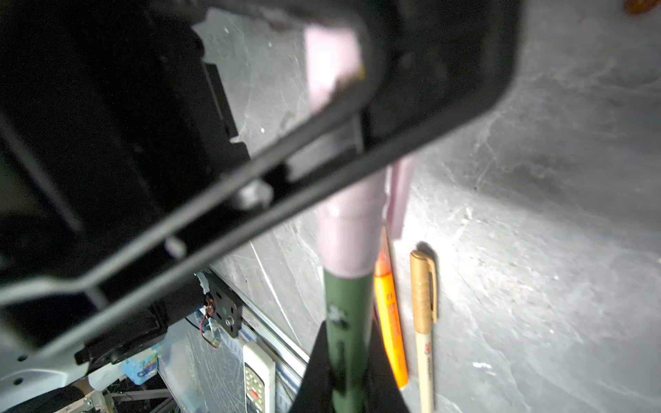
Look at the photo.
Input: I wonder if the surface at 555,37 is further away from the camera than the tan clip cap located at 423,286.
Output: no
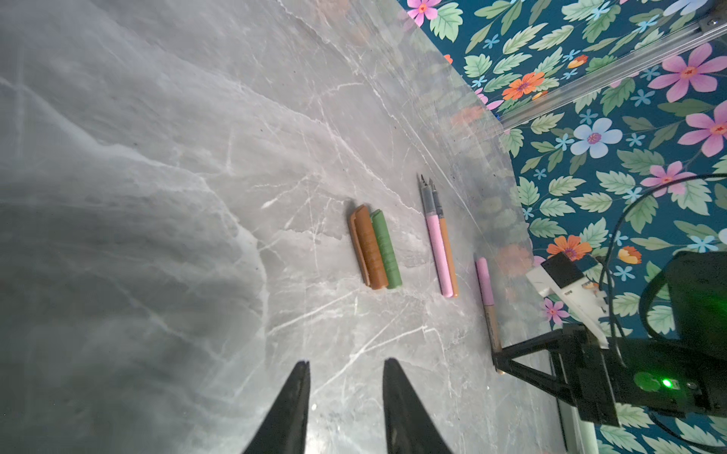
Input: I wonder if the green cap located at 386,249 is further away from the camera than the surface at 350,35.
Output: no
